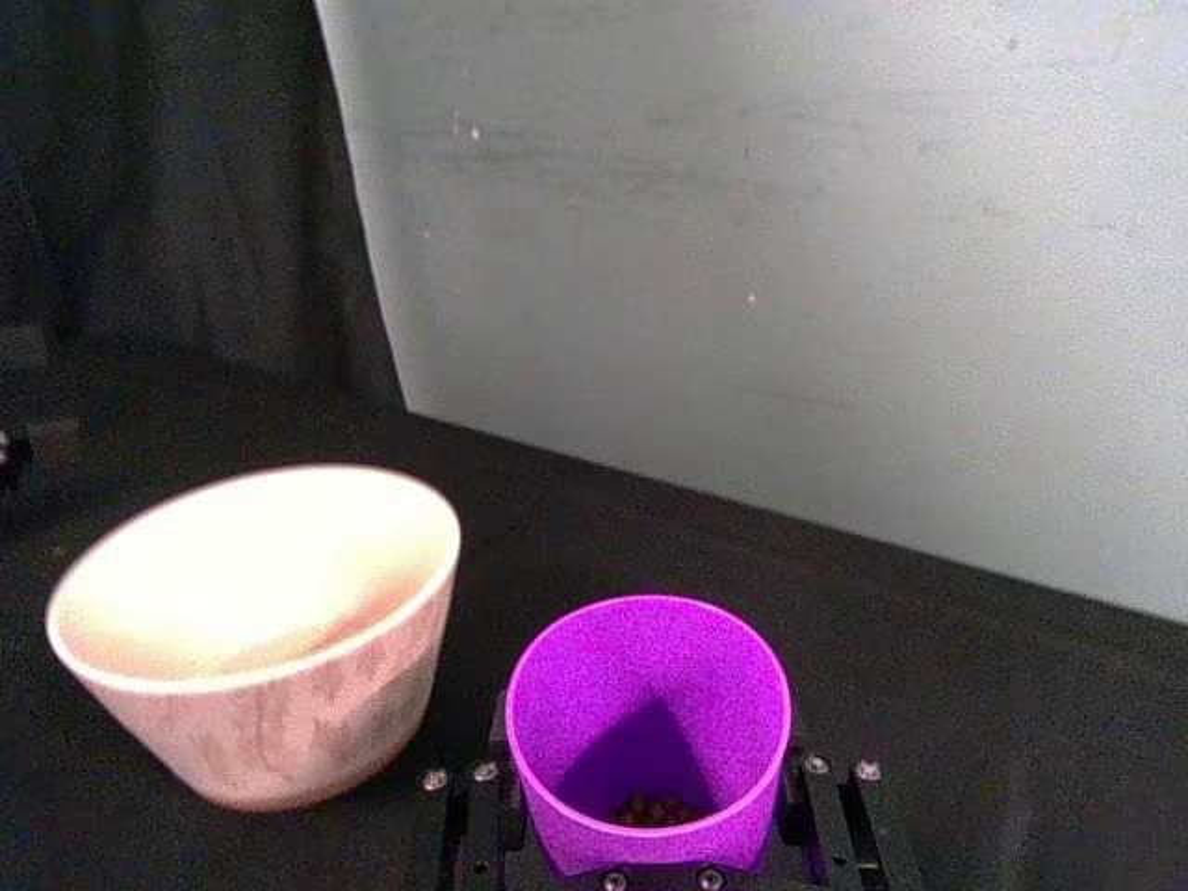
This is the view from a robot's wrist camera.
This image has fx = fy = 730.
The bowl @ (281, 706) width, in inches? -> 5 inches
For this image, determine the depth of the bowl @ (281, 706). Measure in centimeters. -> 21 centimeters
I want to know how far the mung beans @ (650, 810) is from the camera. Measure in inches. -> 6 inches
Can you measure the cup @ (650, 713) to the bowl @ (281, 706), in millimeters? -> 116 millimeters
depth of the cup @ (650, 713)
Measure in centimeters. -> 16 centimeters
